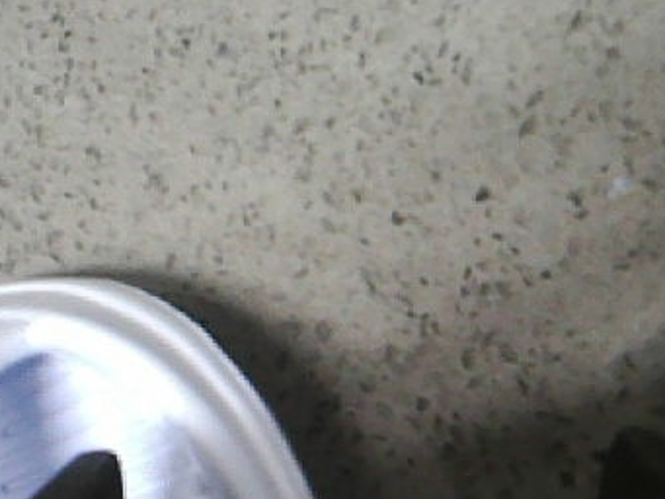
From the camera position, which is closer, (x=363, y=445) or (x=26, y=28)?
(x=363, y=445)

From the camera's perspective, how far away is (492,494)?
135mm

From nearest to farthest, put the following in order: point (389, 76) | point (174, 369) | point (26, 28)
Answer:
point (174, 369), point (389, 76), point (26, 28)

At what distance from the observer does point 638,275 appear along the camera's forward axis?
131 millimetres

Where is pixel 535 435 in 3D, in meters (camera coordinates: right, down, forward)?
(0.029, 0.026, 0.134)

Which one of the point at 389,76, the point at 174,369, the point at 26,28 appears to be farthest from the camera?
the point at 26,28

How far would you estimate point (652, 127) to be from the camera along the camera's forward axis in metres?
0.133

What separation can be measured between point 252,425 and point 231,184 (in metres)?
0.052

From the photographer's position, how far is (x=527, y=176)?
14.0cm

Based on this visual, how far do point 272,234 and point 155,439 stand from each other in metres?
0.039

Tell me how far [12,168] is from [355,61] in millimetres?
73

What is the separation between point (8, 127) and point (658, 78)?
122mm

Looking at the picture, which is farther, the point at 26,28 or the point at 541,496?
the point at 26,28

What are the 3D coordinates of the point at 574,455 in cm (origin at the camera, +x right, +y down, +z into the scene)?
(3.3, 2.8, 13.1)

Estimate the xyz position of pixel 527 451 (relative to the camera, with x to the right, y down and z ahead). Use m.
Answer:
(0.028, 0.028, 0.134)

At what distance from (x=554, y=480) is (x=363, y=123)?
0.062 meters

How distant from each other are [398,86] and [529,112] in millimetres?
22

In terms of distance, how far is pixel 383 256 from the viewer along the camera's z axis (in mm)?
149

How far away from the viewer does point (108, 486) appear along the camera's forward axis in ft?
0.343

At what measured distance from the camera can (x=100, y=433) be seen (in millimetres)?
146

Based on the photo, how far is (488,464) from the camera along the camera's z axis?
5.35 inches

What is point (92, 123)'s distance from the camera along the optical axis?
0.589 feet

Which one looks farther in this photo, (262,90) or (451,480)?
(262,90)
